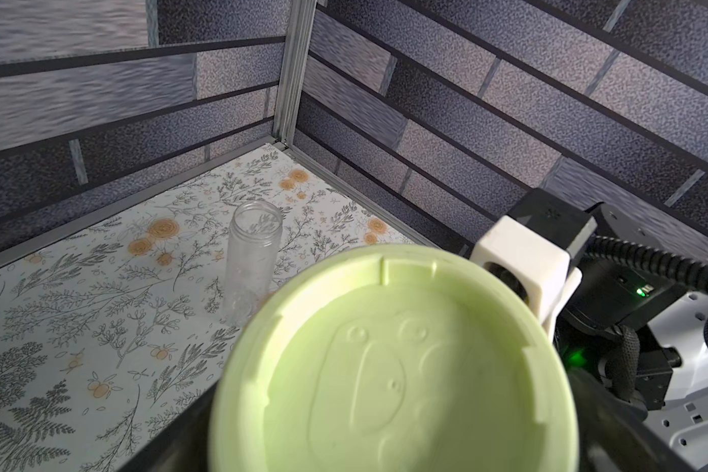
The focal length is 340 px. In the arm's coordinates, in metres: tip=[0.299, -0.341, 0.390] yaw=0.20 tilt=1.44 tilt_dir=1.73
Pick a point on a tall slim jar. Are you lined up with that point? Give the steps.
Tall slim jar: pixel (252, 257)
Going straight down, the gripper lands at: (399, 384)
Gap right in the picture ≈ -0.100 m
Gap up in the picture ≈ 0.226 m
Picture right, in the arm's axes = (cos(yaw), sin(yaw)) = (cos(0.20), sin(0.20)) = (0.980, 0.199)
Picture up, in the arm's axes = (-sin(yaw), cos(yaw)) = (-0.199, 0.980)
Move = gap right × picture right + gap up × picture up = -0.100 × (0.980, 0.199) + 0.226 × (-0.199, 0.980) = (-0.143, 0.202) m
Goal = tip + move = (0.299, -0.341) + (-0.143, 0.202) = (0.156, -0.139) m
Length of the move = √((-0.143)² + 0.202²) = 0.247 m
Lined up (within 0.02 m)? 0.247 ≥ 0.02, so no
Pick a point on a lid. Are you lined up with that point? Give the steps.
Lid: pixel (396, 379)
Going straight down, the gripper lands at: (399, 384)
Gap right in the picture ≈ -0.006 m
Gap up in the picture ≈ -0.008 m
Picture right, in the arm's axes = (cos(yaw), sin(yaw)) = (cos(0.20), sin(0.20)) = (0.980, 0.199)
Picture up, in the arm's axes = (-sin(yaw), cos(yaw)) = (-0.199, 0.980)
Move = gap right × picture right + gap up × picture up = -0.006 × (0.980, 0.199) + (-0.008) × (-0.199, 0.980) = (-0.004, -0.009) m
Goal = tip + move = (0.299, -0.341) + (-0.004, -0.009) = (0.295, -0.350) m
Length of the move = √((-0.004)² + (-0.009)²) = 0.010 m
Lined up (within 0.02 m)? 0.010 < 0.02, so yes
